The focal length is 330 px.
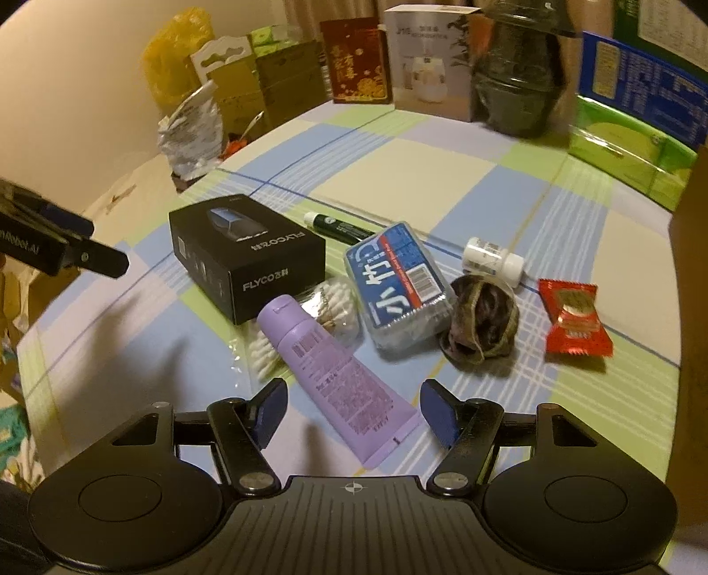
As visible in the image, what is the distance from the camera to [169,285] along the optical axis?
0.288 meters

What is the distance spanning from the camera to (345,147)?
413 millimetres

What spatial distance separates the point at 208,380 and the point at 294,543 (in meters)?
0.198

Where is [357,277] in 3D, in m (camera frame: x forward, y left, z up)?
(0.225, -0.003, 0.020)

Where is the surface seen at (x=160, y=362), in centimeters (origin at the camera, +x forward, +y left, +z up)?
(23.1, 15.4, -4.4)

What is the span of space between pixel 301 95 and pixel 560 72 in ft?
3.605

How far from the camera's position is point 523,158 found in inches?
13.98

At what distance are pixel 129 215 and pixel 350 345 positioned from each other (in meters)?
1.194

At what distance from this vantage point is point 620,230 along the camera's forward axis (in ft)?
0.851

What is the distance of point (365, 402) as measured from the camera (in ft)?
0.592

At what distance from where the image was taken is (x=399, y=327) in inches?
7.68

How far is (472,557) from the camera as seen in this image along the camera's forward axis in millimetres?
37

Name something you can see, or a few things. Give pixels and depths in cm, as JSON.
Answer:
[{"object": "blue floss pick case", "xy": [400, 285], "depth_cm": 20.5}, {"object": "purple tube", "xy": [329, 374], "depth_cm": 18.2}, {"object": "black flyco box", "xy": [246, 254], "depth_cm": 20.6}]

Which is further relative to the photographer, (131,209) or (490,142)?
(131,209)

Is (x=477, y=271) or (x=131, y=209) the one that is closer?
(x=477, y=271)

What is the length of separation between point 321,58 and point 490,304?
1452mm

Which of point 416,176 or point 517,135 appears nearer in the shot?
point 416,176

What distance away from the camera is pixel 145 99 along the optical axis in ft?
3.743
